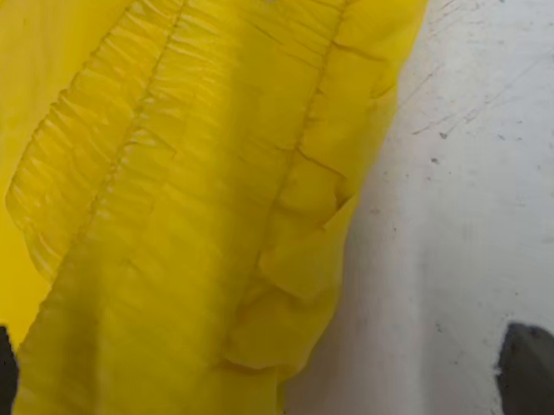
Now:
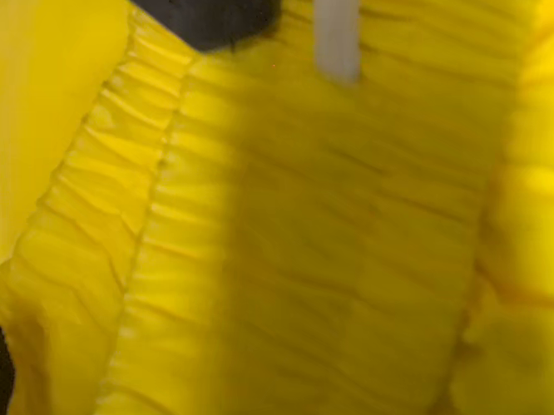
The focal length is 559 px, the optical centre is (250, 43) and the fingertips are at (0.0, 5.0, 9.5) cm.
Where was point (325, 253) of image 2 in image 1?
[250, 74]
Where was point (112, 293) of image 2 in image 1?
[129, 103]
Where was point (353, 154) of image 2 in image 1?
[268, 32]
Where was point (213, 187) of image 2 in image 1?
[201, 39]
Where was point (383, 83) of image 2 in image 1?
[285, 1]
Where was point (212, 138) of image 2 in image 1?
[201, 18]
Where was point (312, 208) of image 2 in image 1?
[246, 54]
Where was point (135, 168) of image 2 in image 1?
[149, 38]
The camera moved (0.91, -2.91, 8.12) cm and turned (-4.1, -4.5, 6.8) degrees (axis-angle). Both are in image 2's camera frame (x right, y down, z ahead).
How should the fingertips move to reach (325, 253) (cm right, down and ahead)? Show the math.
Same point in image 1: (250, 74)
Lens distortion: small
Corrected for the turn = (250, 74) rotated by (4.1, 4.5, -6.8) degrees = (295, 31)
Disparity in y = 31 - 253 = -222 px
Pixels from centre = 31 - 43 = -12 px
Depth = (focal length · move down - pixels from centre · move ahead) / disparity = (559 · (-2.91) - (-12) · 8.12) / (-222) = (-1626.69 - (-97.44)) / (-222) = -1529.25 / (-222) = 6.9 cm
Right of the camera ≈ 0.9 cm
Down from the camera ≈ 2.4 cm
Offset = (right, down, depth) - fingertips = (0.9, 2.4, 6.9) - (0.0, 5.0, 9.5) = (0.9, -2.6, -2.6) cm
Would closing now pinch that exact spot? no
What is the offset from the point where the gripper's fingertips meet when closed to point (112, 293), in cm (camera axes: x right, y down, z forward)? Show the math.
Same point in image 1: (129, 103)
Lens distortion: small
Corrected for the turn = (129, 103) rotated by (4.1, 4.5, -6.8) degrees = (180, 73)
Disparity in y = 73 - 293 = -220 px
Pixels from centre = 73 - 43 = 30 px
Depth = (focal length · move down - pixels from centre · move ahead) / disparity = (559 · (-2.91) - 30 · 8.12) / (-220) = (-1626.69 - 243.6) / (-220) = -1870.29 / (-220) = 8.5 cm
Right of the camera ≈ -2.1 cm
Down from the camera ≈ 3.6 cm
Offset = (right, down, depth) - fingertips = (-2.1, 3.6, 8.5) - (0.0, 5.0, 9.5) = (-2.1, -1.4, -1.0) cm
Would closing now pinch that exact spot? maybe
